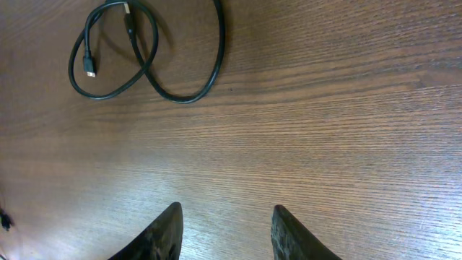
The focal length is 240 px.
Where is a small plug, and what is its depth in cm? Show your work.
Location: (89, 64)
Opposite edges: (88, 55), (90, 76)
Apparent size = √((90 − 88)² + (76 − 55)²) = 21 px
Real size ≈ 2.8 cm
Depth = focal length × real size ÷ apparent size = 240 × 2.8 ÷ 21 = 32.0 cm
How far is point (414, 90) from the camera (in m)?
0.156
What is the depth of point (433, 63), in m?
0.149
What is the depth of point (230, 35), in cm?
21.6
